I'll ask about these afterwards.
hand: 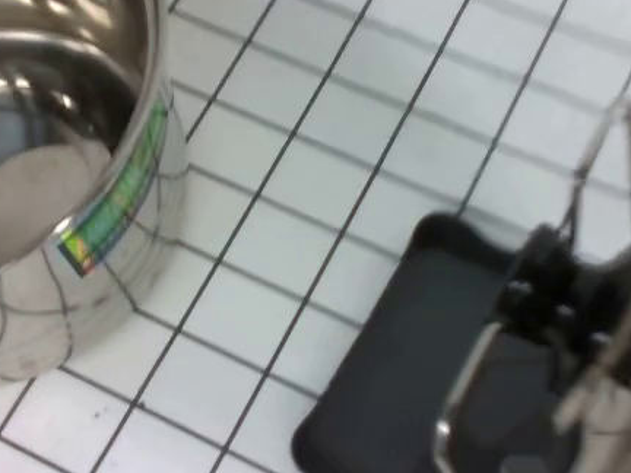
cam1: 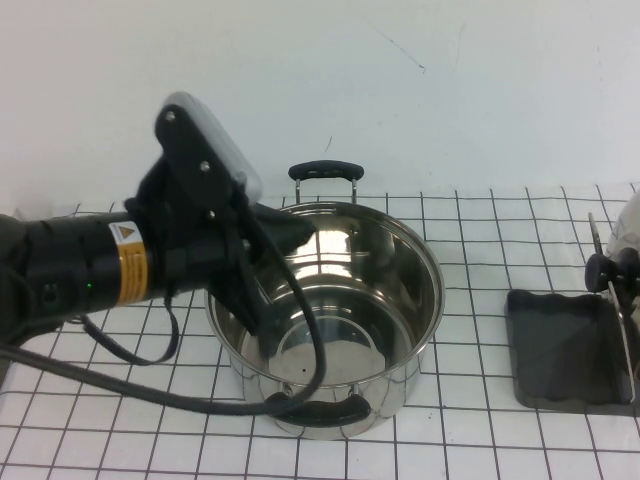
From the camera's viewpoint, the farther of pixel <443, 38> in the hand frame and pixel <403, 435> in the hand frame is pixel <443, 38> in the hand frame.
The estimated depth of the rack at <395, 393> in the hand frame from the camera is 40.5 centimetres.
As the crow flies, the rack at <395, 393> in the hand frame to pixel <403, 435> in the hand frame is 2.0 centimetres.
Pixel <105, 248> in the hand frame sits 35.0 centimetres from the camera.
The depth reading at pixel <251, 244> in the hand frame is 44.0 centimetres.
